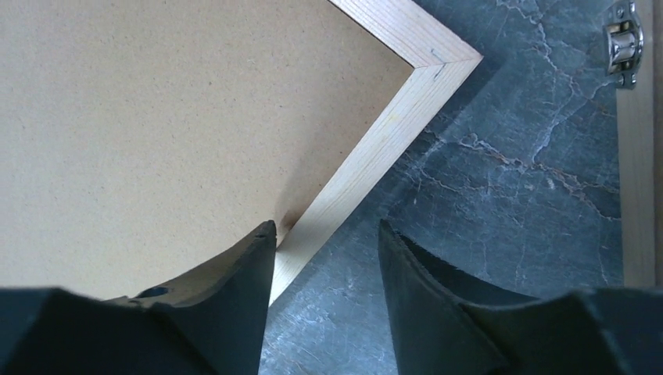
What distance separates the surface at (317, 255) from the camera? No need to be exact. That's 0.17 meters.
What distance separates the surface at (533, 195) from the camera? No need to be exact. That's 0.13 meters.
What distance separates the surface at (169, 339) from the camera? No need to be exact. That's 0.05 meters.
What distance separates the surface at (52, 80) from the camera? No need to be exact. That's 0.18 meters.
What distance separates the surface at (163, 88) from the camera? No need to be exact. That's 0.16 meters.
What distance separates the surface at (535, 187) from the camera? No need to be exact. That's 0.13 meters.
